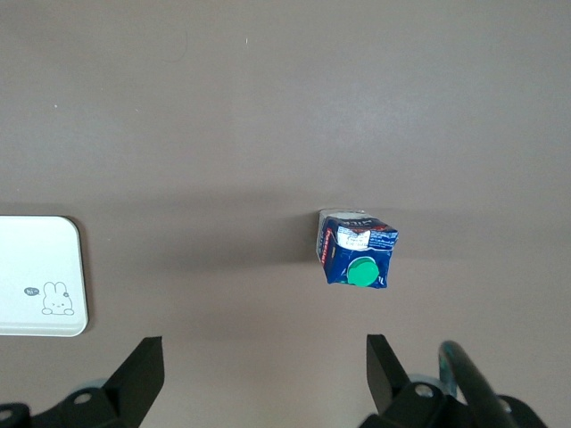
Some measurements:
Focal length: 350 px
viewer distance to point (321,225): 514 millimeters
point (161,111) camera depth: 546 millimeters
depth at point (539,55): 500 millimeters
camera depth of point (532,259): 559 millimeters
